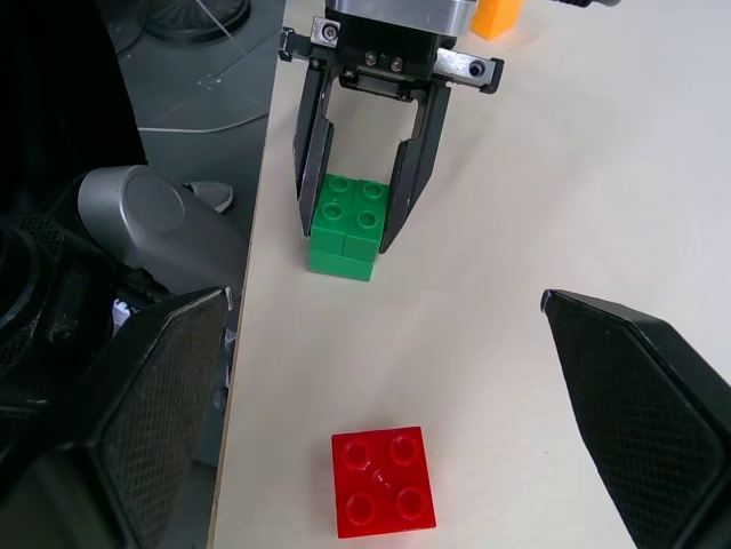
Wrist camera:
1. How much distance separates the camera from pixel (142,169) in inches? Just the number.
15.2
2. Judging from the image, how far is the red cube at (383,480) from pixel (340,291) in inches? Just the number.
4.3
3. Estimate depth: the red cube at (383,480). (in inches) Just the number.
5.7
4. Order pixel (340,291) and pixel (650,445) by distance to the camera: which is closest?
pixel (650,445)
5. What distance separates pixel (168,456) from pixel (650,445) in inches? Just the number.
2.9
